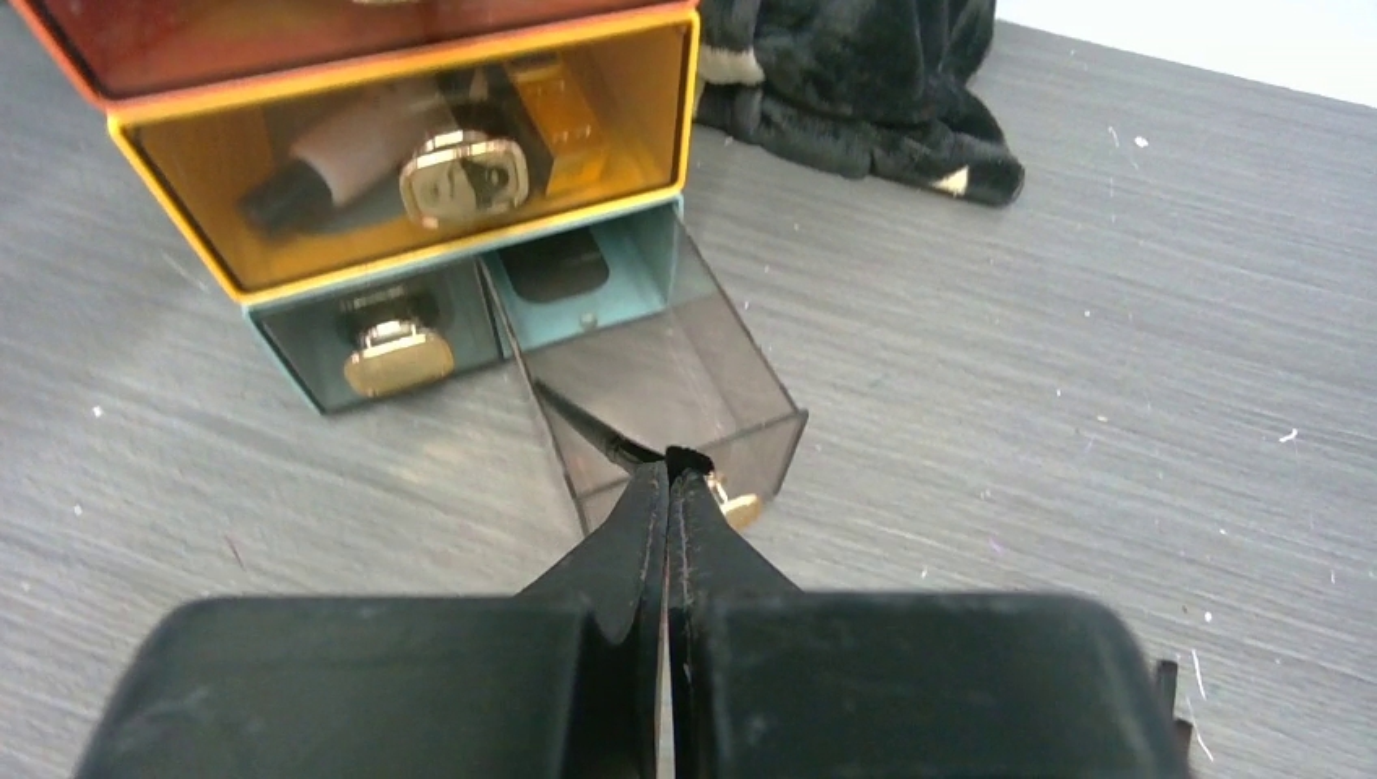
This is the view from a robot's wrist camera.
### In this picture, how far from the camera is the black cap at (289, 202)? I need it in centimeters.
Roughly 21.5 cm

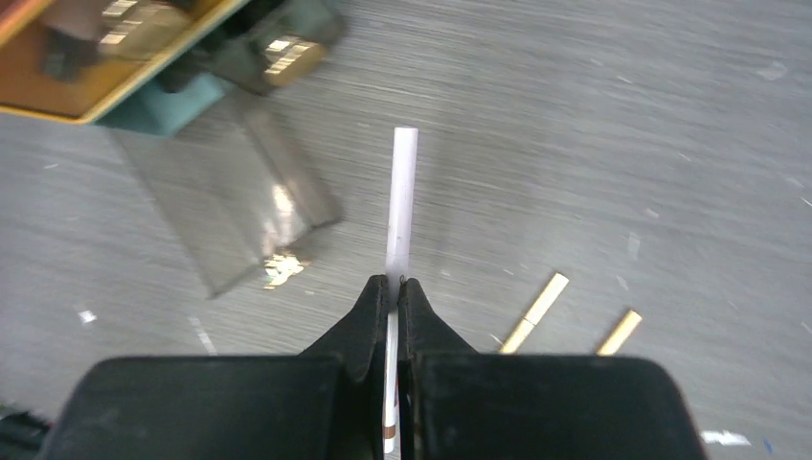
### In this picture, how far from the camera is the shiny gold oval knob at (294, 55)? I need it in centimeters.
Roughly 24.9 cm

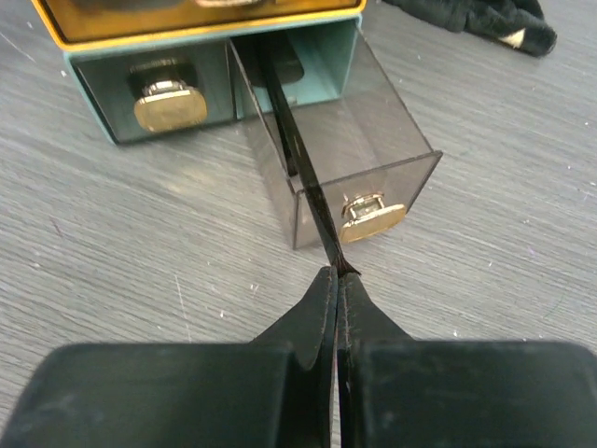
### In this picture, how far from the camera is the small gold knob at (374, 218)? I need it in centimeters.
Roughly 21.1 cm

